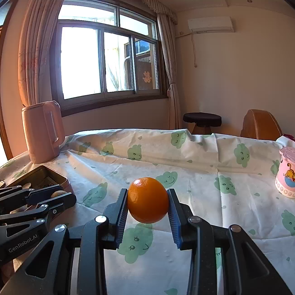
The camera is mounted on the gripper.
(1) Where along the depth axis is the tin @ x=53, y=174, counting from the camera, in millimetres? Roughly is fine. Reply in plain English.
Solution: From where the picture was taken, the tin @ x=53, y=174 is about 265 mm away.
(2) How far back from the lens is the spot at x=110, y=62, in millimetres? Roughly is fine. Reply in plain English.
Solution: Looking through the camera, the spot at x=110, y=62 is about 1446 mm away.
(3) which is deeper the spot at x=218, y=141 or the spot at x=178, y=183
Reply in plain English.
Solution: In this photo, of the spot at x=218, y=141 and the spot at x=178, y=183, the more distant one is the spot at x=218, y=141.
